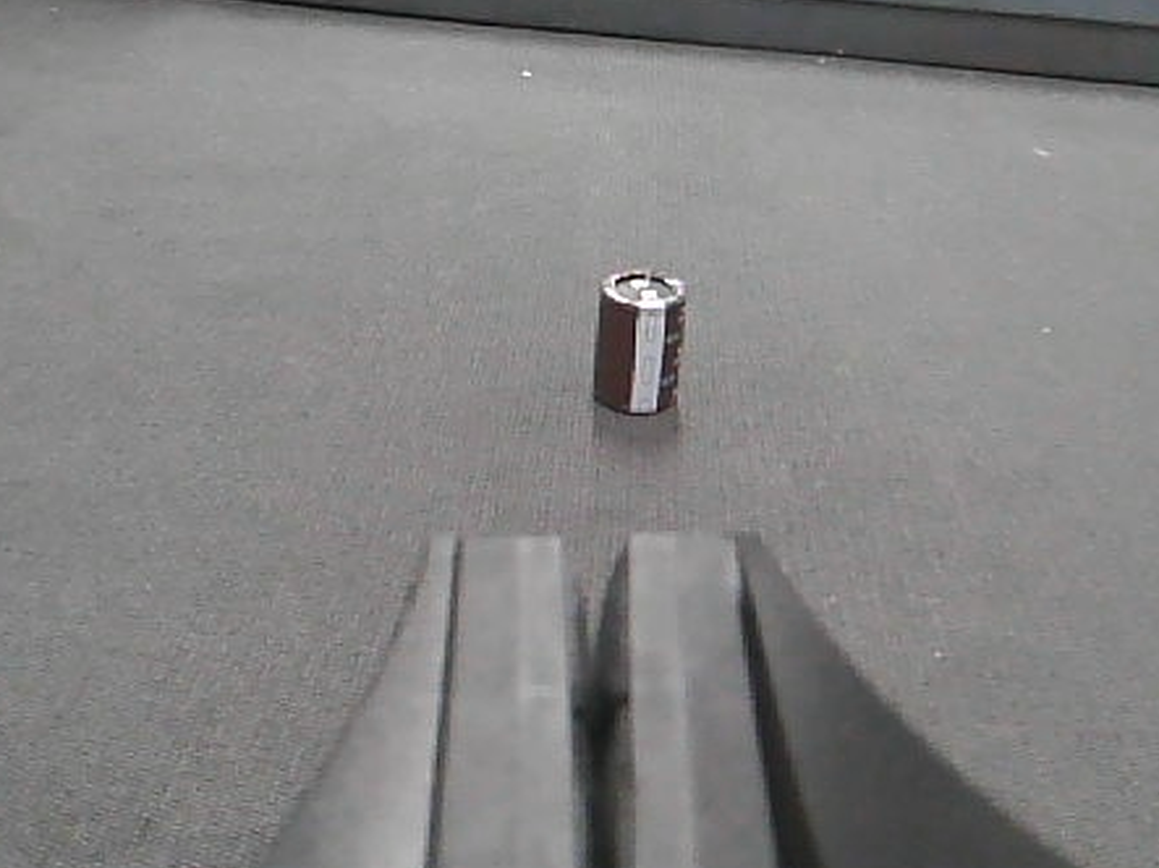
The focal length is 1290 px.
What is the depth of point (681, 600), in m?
0.10
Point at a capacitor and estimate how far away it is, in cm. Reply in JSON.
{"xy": [639, 346], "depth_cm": 43.6}
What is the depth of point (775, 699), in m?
0.09
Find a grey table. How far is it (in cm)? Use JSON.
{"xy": [150, 346], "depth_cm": 46.9}
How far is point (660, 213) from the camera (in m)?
0.62
